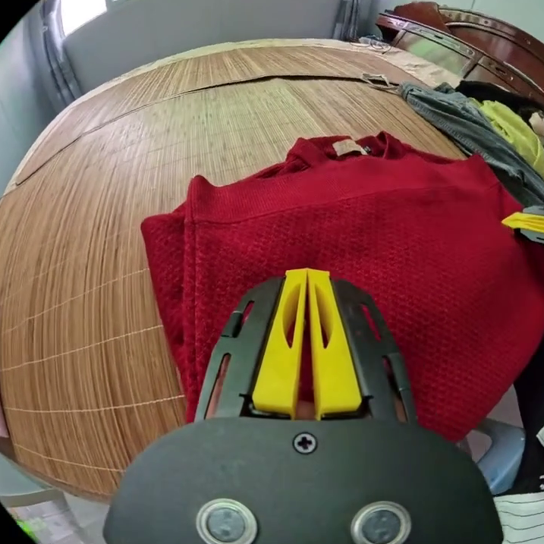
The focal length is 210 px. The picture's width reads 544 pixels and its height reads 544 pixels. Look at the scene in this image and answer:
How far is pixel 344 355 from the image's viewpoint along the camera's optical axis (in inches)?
2.85

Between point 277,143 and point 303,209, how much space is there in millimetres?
205

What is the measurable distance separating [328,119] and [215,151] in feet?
0.841

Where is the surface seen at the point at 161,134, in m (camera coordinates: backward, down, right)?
(-0.383, -0.295, -0.250)

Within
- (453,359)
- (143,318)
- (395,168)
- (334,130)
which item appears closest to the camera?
(453,359)

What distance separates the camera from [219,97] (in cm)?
45.2

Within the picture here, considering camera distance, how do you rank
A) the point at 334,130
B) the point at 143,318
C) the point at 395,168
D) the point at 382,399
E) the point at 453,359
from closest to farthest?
1. the point at 382,399
2. the point at 453,359
3. the point at 143,318
4. the point at 395,168
5. the point at 334,130

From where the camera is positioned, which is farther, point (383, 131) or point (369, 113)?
point (369, 113)

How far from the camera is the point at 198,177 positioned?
0.253 meters

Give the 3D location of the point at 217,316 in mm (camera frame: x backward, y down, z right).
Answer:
(-182, 38, -48)

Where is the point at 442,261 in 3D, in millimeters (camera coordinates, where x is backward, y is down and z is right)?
(-187, -13, 188)

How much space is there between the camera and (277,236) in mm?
211

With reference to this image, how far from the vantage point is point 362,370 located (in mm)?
66

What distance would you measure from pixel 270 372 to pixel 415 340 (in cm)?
15.6

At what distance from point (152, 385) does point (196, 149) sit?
37.7 centimetres

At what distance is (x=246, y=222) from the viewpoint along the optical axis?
8.80 inches

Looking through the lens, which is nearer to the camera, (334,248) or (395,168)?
(334,248)

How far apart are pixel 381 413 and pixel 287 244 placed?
0.171 meters

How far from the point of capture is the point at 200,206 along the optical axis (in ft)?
0.767

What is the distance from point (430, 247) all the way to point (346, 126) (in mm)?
343

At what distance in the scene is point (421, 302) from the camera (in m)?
0.168

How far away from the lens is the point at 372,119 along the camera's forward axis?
40.2 centimetres

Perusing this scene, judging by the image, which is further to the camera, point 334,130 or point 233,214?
point 334,130
